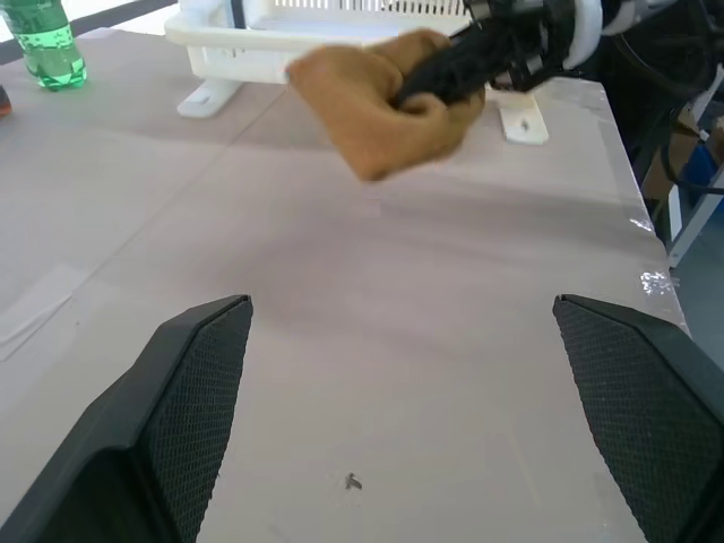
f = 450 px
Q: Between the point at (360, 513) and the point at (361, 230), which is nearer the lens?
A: The point at (360, 513)
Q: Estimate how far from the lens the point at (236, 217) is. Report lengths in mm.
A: 347 millimeters
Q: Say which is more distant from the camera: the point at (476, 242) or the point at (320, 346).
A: The point at (476, 242)
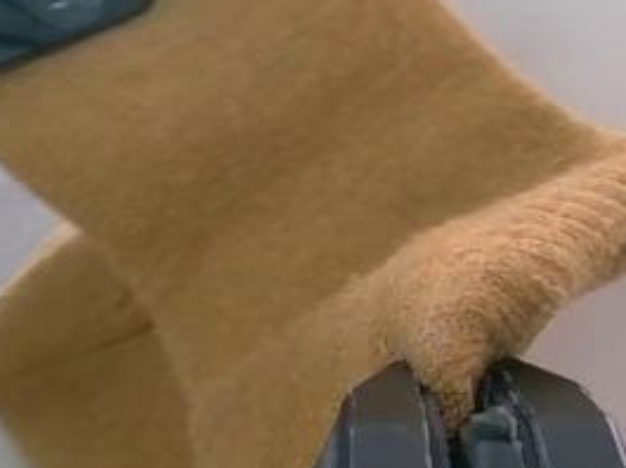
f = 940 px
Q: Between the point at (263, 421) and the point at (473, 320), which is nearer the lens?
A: The point at (473, 320)
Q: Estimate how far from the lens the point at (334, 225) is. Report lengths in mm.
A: 148 millimeters
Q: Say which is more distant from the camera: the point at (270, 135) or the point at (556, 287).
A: The point at (270, 135)
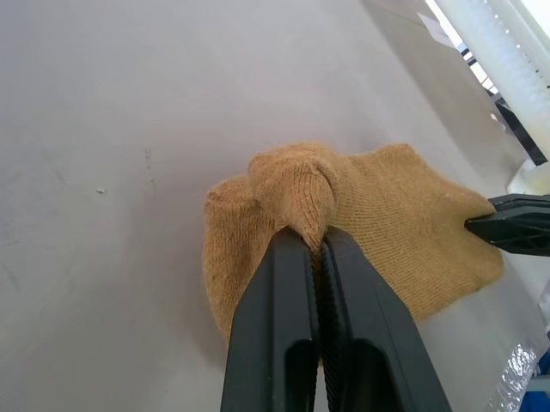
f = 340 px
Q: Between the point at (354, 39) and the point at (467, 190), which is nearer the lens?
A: The point at (467, 190)
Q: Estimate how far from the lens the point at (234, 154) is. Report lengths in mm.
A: 164 millimeters
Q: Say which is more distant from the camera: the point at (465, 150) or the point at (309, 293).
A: The point at (465, 150)
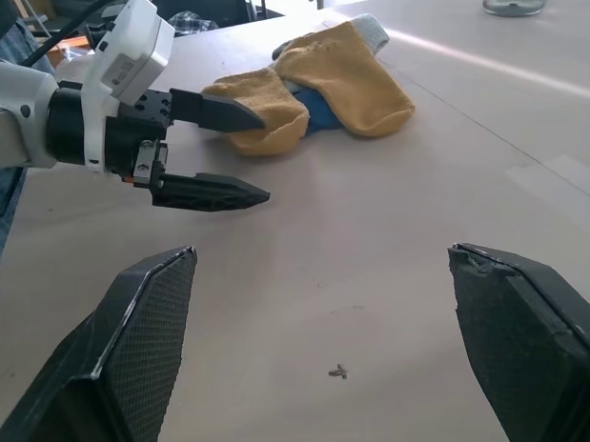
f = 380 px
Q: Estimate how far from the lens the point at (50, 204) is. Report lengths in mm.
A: 296 millimeters
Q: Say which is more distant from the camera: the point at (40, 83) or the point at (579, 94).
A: The point at (579, 94)
